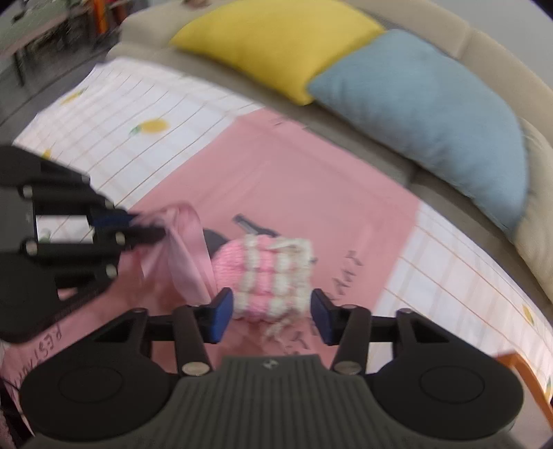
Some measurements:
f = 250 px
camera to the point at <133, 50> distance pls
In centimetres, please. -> Approximately 57.6 cm.
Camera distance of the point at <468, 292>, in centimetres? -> Approximately 26.3 cm.
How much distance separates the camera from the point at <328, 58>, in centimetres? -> Approximately 37.0 cm.
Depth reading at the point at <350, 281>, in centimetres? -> Approximately 26.4 cm.
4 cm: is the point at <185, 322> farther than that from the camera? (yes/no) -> Yes.
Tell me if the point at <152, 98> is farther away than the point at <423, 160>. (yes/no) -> Yes.
